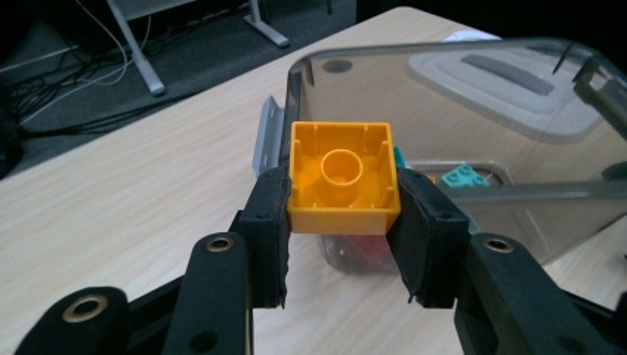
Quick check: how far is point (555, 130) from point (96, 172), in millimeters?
487 millimeters
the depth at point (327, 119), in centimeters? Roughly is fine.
31 centimeters
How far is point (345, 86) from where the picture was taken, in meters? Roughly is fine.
0.29 meters
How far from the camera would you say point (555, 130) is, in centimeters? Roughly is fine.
29 centimeters
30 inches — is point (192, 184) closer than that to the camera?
yes
